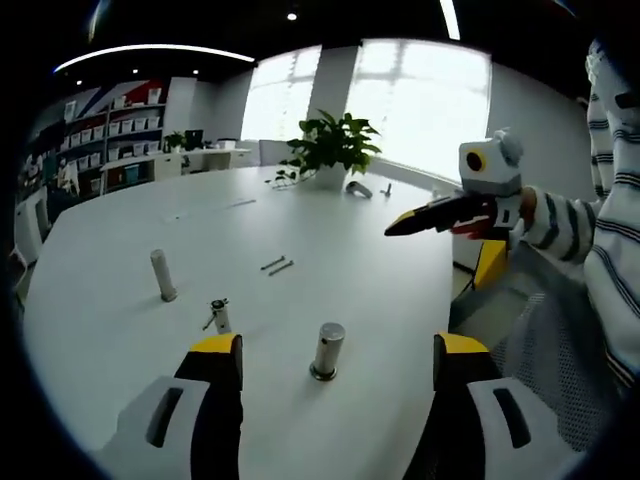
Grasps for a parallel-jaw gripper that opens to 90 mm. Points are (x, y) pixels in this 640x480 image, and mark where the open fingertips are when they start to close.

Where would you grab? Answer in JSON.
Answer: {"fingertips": [[317, 335], [339, 368]]}

